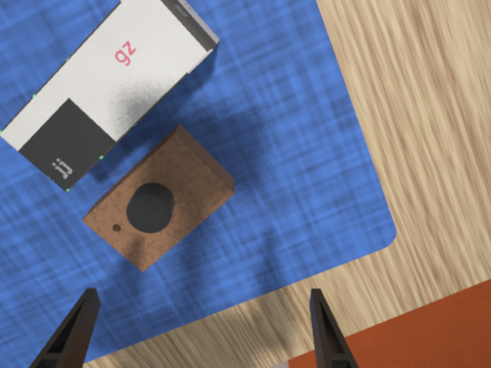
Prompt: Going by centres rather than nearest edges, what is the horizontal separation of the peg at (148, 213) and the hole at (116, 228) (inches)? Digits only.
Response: 1

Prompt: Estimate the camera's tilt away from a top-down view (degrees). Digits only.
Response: 22

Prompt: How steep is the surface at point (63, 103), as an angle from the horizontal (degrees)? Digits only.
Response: 0

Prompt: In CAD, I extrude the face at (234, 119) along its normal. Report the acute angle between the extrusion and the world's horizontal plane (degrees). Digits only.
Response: 90

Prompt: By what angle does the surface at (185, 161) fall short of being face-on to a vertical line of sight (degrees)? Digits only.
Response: 0

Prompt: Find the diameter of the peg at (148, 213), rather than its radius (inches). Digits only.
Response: 1

